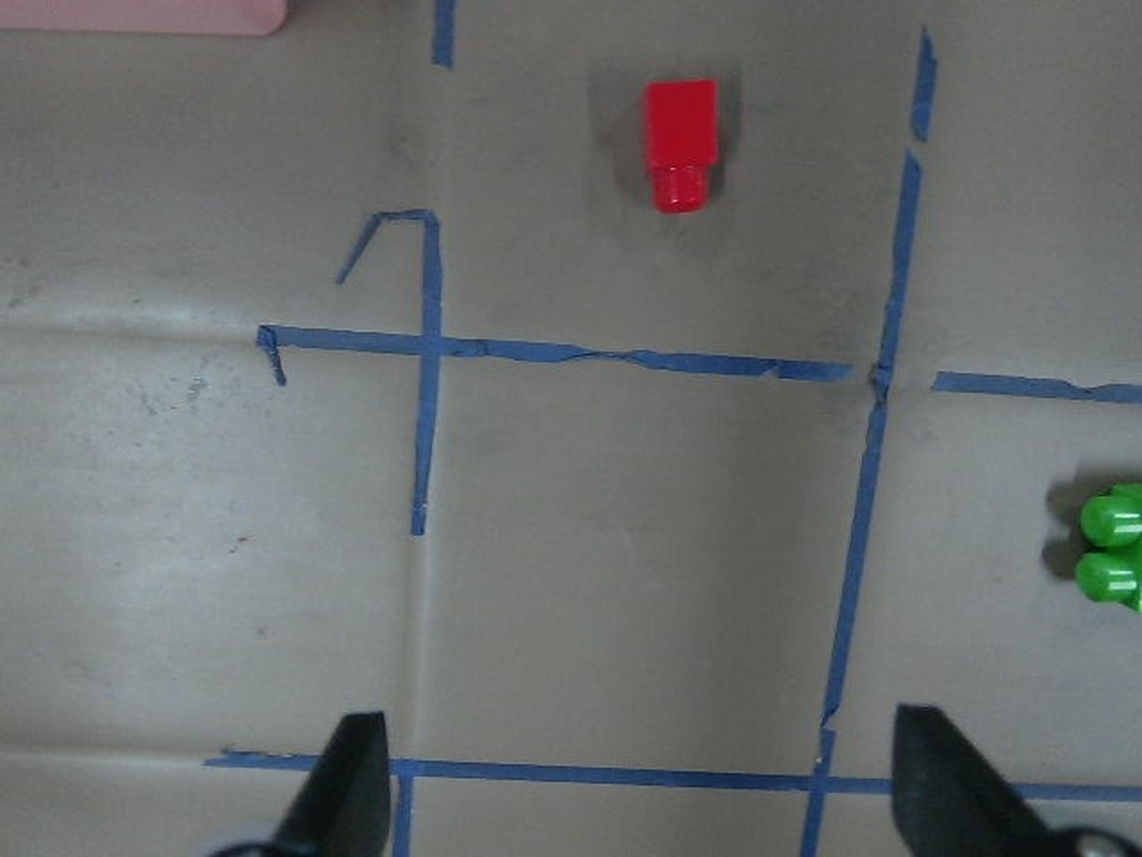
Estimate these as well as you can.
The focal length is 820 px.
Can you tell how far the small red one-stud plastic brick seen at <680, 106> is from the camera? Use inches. 14.9 inches, roughly.
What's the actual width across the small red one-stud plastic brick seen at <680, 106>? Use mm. Roughly 32 millimetres.
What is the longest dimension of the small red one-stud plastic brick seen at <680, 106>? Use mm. It comes to about 58 millimetres.
